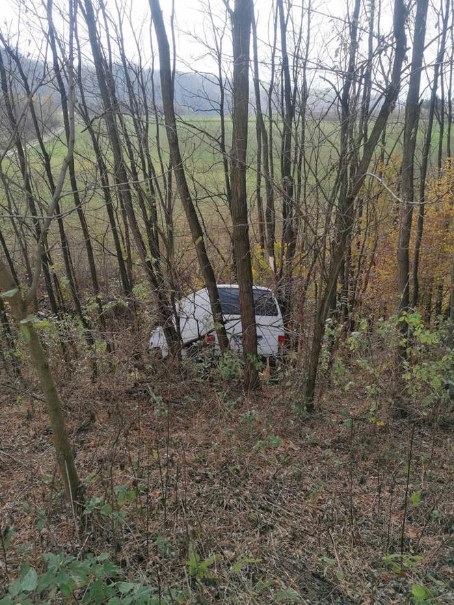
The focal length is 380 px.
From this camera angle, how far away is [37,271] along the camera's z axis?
2215 millimetres

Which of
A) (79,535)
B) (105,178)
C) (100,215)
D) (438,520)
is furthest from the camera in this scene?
(100,215)

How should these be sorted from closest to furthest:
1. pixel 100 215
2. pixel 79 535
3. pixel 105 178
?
pixel 79 535
pixel 105 178
pixel 100 215

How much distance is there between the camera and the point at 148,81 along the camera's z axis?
874 cm

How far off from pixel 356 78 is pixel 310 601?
15.8ft

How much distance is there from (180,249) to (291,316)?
2.30 m

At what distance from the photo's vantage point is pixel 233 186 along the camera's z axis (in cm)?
548

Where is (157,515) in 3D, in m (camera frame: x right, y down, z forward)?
(-0.56, 1.72, 3.09)

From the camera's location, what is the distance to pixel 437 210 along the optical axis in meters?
16.0

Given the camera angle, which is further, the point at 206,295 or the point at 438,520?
the point at 206,295

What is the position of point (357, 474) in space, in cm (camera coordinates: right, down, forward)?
(135, 179, 396)

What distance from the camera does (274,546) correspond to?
9.48ft

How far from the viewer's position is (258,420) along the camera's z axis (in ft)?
15.6

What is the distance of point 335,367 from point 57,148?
7.63 meters

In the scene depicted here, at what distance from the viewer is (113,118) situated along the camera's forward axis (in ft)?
22.4

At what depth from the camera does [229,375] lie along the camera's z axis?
19.3ft

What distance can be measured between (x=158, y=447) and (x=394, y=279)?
46.5 ft

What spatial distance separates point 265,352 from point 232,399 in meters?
1.44

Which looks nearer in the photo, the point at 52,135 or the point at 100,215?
the point at 52,135

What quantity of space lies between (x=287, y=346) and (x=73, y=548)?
485 cm

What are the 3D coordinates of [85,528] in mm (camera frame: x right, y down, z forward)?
(-991, 1575, 2664)

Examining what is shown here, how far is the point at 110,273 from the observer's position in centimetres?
1116
